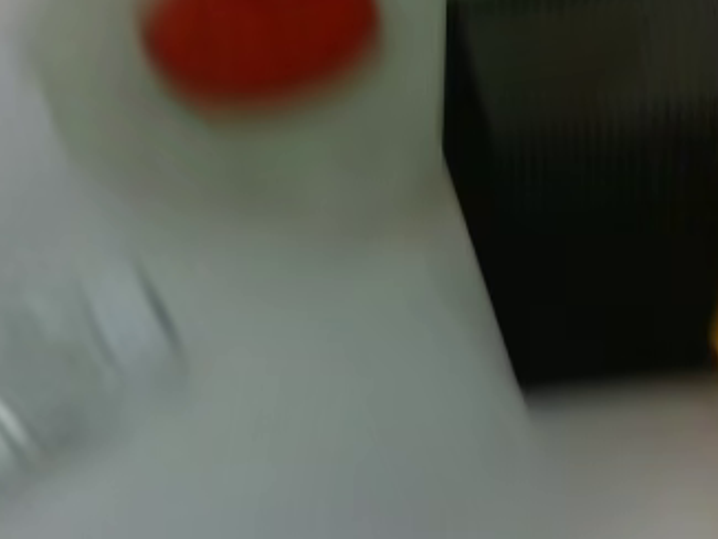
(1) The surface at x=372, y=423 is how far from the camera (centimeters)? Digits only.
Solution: 38.2
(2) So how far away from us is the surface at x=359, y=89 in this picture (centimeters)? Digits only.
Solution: 48.0
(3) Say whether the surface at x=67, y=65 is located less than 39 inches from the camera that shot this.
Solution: Yes
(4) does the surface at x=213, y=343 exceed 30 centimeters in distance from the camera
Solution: Yes
